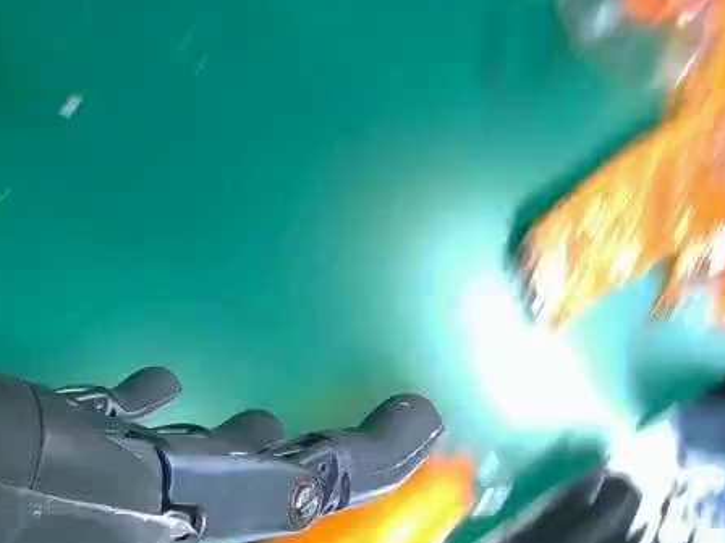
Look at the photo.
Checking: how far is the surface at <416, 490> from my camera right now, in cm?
Looking through the camera, the surface at <416, 490> is about 45.7 centimetres away.
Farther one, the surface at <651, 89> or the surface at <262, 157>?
For the surface at <651, 89> versus the surface at <262, 157>, the deeper object is the surface at <651, 89>.
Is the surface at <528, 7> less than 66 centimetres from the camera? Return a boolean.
True
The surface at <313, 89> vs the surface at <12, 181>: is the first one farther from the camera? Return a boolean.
True
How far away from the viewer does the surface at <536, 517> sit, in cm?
In this image, the depth of the surface at <536, 517> is roughly 78.0 centimetres.
